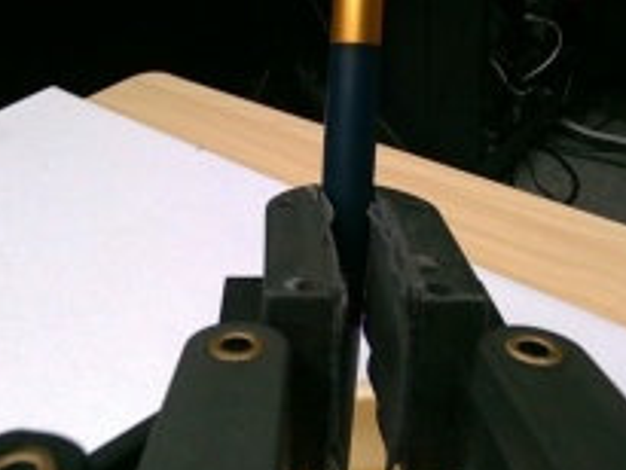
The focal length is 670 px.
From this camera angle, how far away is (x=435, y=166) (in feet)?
1.443

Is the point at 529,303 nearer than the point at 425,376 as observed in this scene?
No

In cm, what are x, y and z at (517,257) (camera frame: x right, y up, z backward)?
(10.9, -1.2, -36.3)

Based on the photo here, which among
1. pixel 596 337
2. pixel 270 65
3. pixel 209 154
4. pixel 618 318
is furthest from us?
pixel 270 65

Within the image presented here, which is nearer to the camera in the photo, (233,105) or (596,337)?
(596,337)

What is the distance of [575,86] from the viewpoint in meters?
1.565

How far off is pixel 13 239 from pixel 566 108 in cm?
144.1

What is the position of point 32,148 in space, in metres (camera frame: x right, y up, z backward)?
(-0.208, 0.064, -0.477)

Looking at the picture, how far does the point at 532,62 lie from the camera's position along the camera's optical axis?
1448 millimetres

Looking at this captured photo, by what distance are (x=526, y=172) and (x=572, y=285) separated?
125.0cm

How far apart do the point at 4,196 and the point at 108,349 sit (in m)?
0.177

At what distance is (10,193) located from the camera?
433 mm

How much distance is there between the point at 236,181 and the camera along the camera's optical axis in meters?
0.412

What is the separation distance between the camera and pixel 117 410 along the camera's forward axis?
28.3cm

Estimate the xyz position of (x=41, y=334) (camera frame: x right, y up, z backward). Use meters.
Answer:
(-0.134, -0.049, -0.324)

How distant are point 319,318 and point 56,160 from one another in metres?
0.432

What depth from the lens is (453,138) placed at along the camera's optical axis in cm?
141.2

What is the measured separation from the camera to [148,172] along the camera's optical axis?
43.3 cm

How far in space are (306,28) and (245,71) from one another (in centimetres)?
16.0

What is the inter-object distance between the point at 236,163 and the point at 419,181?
130 mm

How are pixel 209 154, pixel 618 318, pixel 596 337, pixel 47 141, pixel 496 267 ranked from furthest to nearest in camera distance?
pixel 47 141
pixel 209 154
pixel 496 267
pixel 618 318
pixel 596 337

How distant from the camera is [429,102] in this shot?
1.387m
